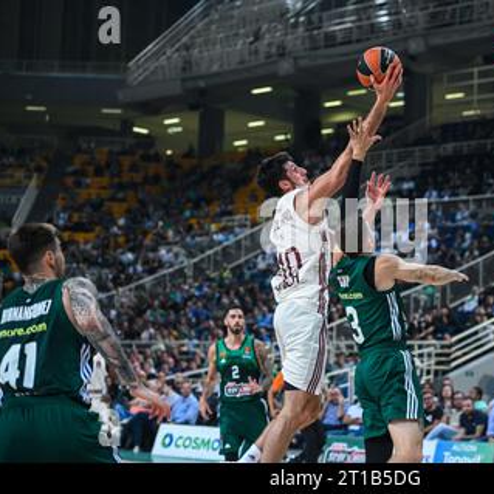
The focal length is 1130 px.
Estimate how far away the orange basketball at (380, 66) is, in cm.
773.8
